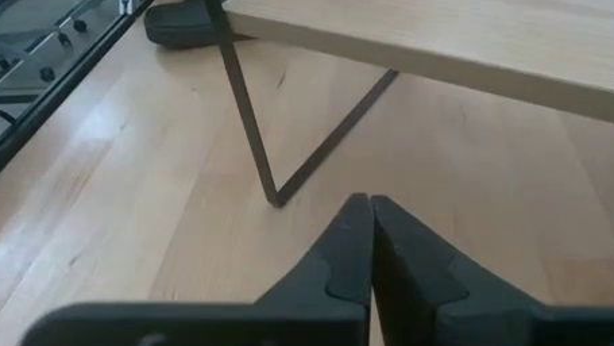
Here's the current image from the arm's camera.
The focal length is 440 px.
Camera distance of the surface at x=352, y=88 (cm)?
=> 40.4 centimetres, roughly.
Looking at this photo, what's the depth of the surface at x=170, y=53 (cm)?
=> 51.0 centimetres.
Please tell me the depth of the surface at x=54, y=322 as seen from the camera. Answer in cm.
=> About 3.7 centimetres.
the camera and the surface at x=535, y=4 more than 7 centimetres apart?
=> yes
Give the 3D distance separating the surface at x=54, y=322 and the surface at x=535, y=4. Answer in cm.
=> roughly 19.8 centimetres
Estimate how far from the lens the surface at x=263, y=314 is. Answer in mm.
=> About 36 millimetres.
